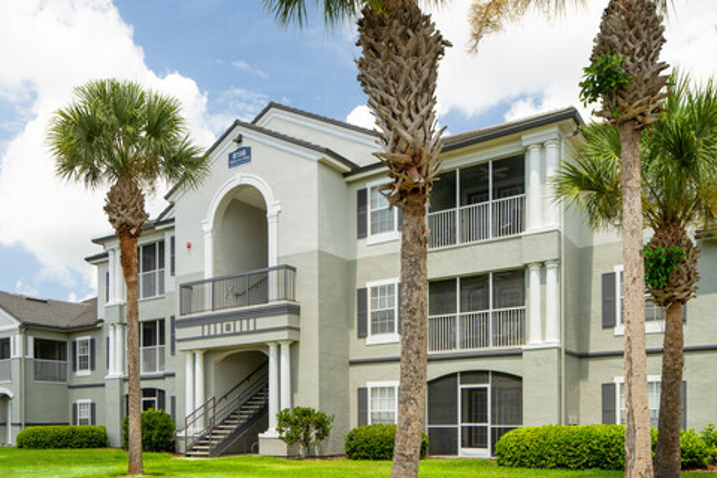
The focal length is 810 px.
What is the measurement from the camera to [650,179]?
50.6 feet

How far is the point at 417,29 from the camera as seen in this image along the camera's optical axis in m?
12.1

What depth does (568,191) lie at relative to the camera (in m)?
16.5

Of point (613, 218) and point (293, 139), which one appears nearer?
point (613, 218)

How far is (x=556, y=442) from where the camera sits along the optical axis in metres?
19.6

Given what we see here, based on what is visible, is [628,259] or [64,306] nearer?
[628,259]

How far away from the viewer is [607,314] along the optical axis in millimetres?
22466

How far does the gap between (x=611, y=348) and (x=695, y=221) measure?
16.7ft

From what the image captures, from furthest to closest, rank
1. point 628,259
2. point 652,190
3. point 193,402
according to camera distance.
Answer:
point 193,402, point 652,190, point 628,259

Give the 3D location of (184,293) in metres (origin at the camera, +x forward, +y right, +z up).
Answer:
(28.15, -6.07, -1.90)

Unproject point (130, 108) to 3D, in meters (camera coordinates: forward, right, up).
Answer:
(18.59, -5.30, 3.04)

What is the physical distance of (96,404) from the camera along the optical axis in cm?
3812

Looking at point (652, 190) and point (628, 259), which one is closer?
point (628, 259)

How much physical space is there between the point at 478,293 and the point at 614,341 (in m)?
4.02

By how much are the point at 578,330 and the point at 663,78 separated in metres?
11.3

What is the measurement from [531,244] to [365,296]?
5.98m

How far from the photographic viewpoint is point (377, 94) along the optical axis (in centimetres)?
1209

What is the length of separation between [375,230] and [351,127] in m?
3.99

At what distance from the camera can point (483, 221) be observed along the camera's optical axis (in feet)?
78.1

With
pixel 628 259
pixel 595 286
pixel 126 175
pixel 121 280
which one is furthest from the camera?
pixel 121 280

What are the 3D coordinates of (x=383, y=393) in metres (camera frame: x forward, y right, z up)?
(25.12, 0.75, -4.76)

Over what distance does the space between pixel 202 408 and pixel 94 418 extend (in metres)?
13.4

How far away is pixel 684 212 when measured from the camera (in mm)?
15644
